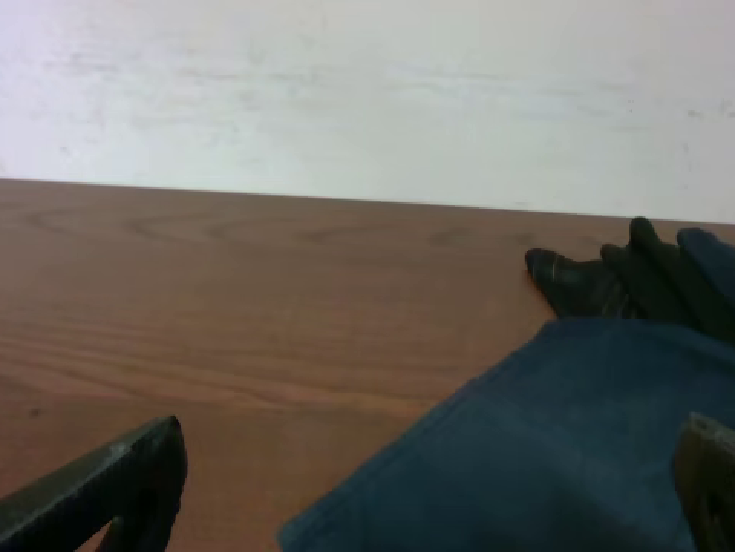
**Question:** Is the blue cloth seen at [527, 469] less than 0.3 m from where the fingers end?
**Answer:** Yes

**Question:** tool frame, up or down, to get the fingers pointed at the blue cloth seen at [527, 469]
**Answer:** Down

